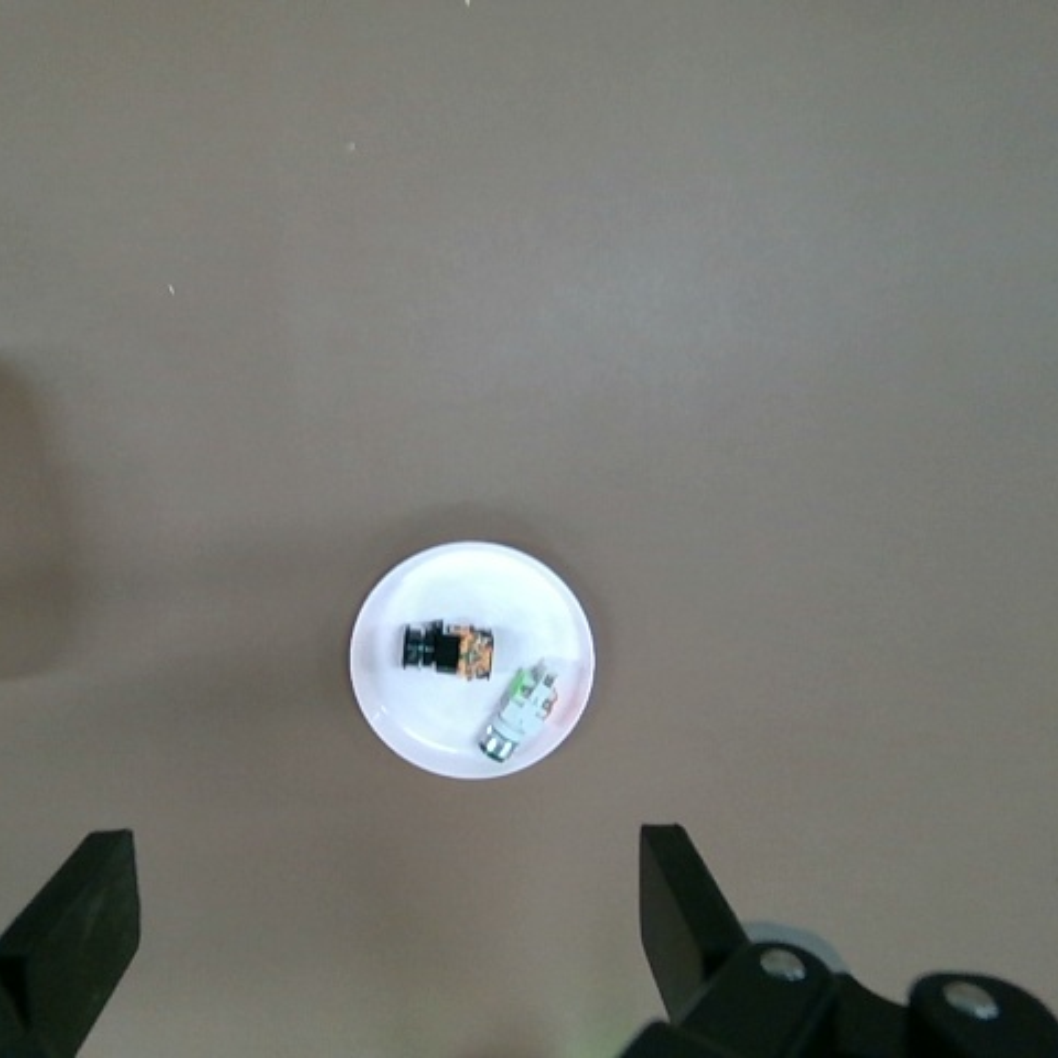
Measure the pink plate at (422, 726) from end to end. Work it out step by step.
Actual size ≈ 18.5 cm
Opposite edges: (349, 660), (594, 660)
Apparent size = 594 - 349 = 245 px
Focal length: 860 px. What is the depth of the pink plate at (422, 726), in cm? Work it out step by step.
Depth = focal length × actual size / apparent size = 860 × 18.5 / 245 = 64.9 cm
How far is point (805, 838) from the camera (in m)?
0.672
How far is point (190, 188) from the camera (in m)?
0.616
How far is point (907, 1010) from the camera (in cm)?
9.9
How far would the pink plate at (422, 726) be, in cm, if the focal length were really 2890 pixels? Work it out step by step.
Depth = focal length × actual size / apparent size = 2890 × 18.5 / 245 = 218.2 cm
